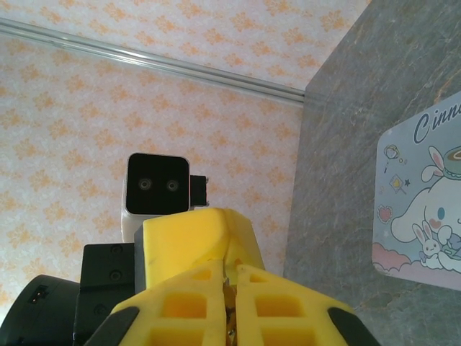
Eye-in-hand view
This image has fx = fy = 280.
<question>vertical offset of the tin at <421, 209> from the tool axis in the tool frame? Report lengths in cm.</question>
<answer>You'd move 4.1 cm down.</answer>
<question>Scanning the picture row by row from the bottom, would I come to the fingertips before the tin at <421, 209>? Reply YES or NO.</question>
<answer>YES.</answer>
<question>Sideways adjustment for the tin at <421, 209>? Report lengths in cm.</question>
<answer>Around 13.6 cm to the right.</answer>
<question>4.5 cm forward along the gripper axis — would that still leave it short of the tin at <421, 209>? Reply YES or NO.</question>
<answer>YES</answer>
